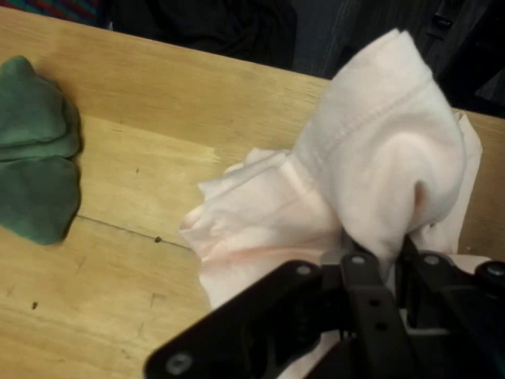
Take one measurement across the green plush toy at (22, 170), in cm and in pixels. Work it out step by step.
Real size ≈ 12.6 cm
Edges: (22, 57), (22, 236)
Apparent size = 236 - 57 = 179 px
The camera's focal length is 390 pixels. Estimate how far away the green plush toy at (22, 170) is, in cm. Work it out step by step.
Distance = focal length · real size / apparent size = 390 · 12.6 / 179 = 27.5 cm
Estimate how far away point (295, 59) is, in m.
1.15
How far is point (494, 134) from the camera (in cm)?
25.6
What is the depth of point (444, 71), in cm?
88.1
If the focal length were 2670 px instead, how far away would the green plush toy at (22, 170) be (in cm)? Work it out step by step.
Distance = focal length · real size / apparent size = 2670 · 12.6 / 179 = 187.9 cm
